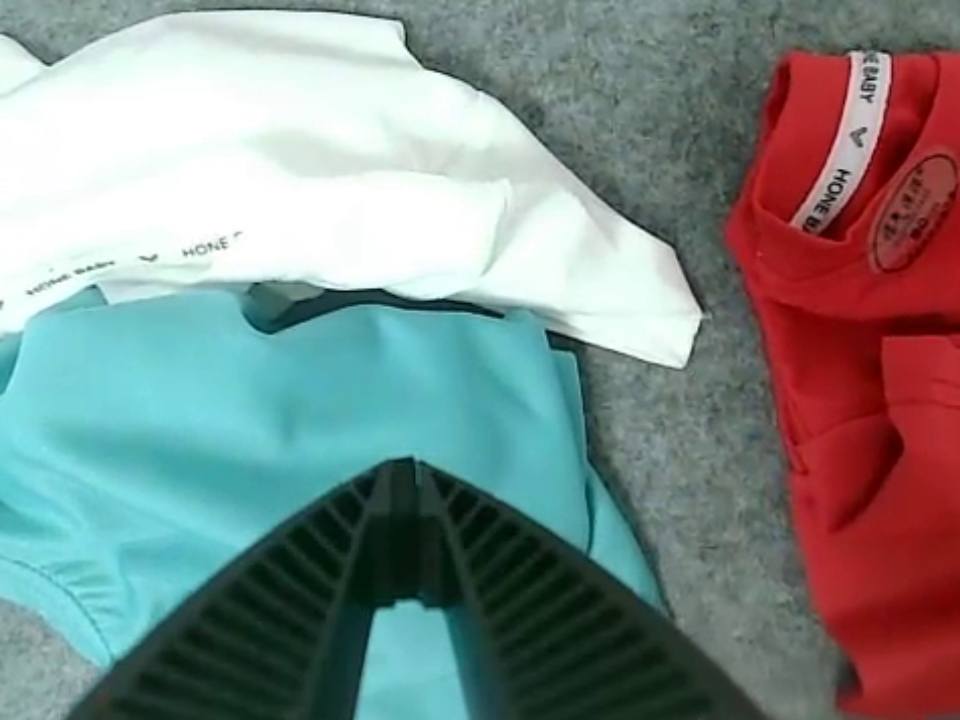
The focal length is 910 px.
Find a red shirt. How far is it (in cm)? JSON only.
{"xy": [936, 309], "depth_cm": 24.9}
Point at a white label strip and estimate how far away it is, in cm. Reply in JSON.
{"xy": [856, 144], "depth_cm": 24.1}
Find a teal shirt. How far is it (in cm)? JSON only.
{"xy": [105, 452], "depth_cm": 21.0}
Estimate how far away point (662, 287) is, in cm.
26.1
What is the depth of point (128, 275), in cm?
23.9
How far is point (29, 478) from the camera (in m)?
0.216
